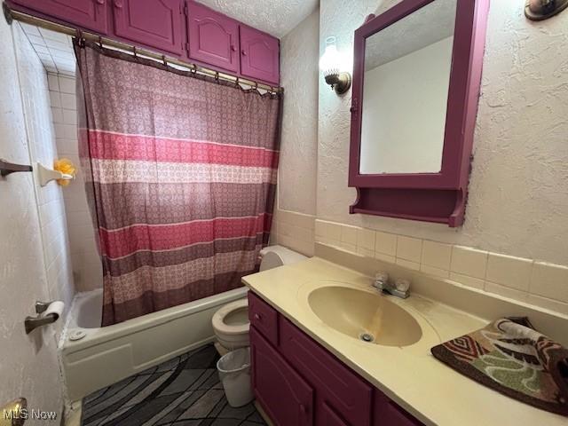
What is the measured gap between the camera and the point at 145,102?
4.49 feet

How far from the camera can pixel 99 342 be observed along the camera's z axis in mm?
1353

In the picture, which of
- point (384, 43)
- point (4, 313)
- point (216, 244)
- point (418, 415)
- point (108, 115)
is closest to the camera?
point (418, 415)

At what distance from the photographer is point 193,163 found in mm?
1576

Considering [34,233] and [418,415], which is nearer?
[418,415]

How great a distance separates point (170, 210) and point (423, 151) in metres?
1.47

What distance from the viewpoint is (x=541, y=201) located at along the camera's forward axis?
0.70 meters

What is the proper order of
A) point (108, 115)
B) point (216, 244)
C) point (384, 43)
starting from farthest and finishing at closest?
point (216, 244) → point (108, 115) → point (384, 43)

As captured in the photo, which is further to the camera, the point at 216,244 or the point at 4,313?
the point at 216,244

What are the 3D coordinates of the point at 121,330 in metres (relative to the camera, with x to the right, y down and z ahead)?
(-1.00, 0.72, 1.42)

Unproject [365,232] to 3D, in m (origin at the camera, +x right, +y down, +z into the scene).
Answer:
(0.42, 0.10, 1.20)

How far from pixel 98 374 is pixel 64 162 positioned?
4.42ft

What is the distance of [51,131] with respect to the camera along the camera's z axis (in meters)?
1.65

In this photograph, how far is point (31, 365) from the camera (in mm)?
806

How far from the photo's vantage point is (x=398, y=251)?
106 cm

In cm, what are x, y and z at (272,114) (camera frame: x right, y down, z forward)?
(-9, -77, 182)

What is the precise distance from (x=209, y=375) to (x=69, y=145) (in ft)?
6.61

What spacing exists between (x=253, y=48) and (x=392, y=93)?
1.13 meters

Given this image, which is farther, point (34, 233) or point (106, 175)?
point (106, 175)

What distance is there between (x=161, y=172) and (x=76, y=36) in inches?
29.0

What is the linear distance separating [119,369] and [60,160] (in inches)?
56.7

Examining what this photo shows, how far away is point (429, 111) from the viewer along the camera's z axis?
0.90 meters

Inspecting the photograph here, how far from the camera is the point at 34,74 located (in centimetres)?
134
